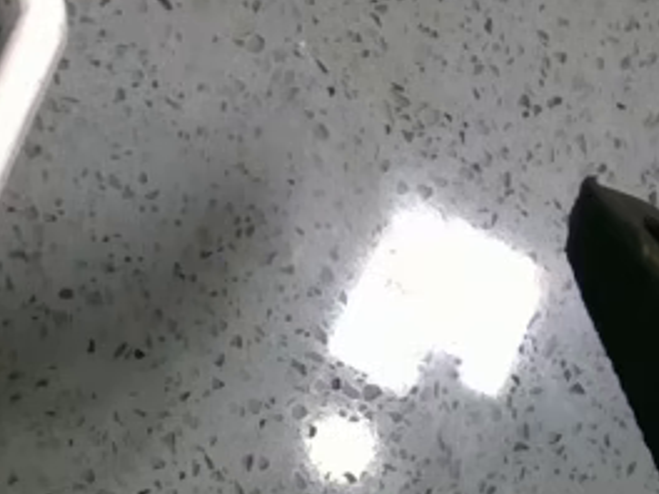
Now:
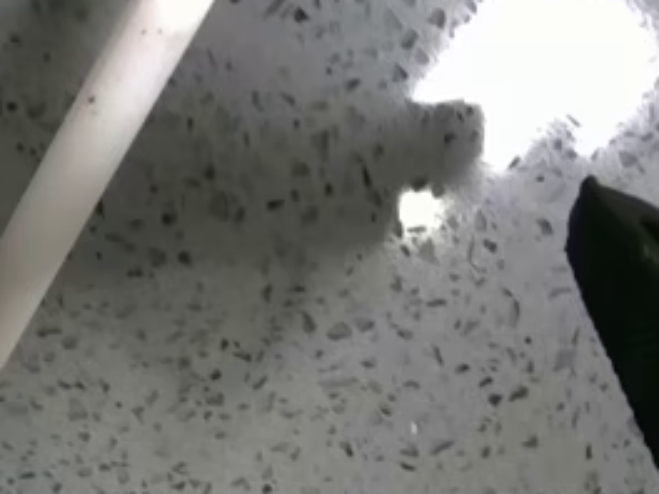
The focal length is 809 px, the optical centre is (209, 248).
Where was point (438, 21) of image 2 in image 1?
[235, 343]
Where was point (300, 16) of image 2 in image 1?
[139, 354]
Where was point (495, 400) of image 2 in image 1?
out of view
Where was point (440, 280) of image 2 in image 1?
out of view
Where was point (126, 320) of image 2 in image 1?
out of view
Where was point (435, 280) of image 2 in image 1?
out of view
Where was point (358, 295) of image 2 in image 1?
out of view
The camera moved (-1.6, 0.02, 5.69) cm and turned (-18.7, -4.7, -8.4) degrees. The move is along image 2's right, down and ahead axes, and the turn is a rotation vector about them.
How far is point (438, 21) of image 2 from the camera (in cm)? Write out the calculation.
In image 1: (235, 343)
Lens distortion: small
With the camera's turn undone = (235, 343) rotated by (18.7, 4.7, 8.4) degrees = (308, 85)
Shift in x = 308 - 438 = -130 px
Pixels from centre = 308 - 209 = 99 px
Depth = (focal length * move right - pixels from centre * move ahead) / shift = (809 * (-1.6) - 99 * 5.69) / (-130) = (-1294.4 - 563.31) / (-130) = -1857.71 / (-130) = 14.3 cm
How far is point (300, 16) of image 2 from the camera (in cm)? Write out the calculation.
In image 1: (139, 354)
Lens distortion: small
With the camera's turn undone = (139, 354) rotated by (18.7, 4.7, 8.4) degrees = (210, 82)
Shift in x = 210 - 300 = -90 px
Pixels from centre = 210 - 209 = 1 px
Depth = (focal length * move right - pixels from centre * move ahead) / shift = (809 * (-1.6) - 1 * 5.69) / (-90) = (-1294.4 - 5.69) / (-90) = -1300.09 / (-90) = 14.4 cm
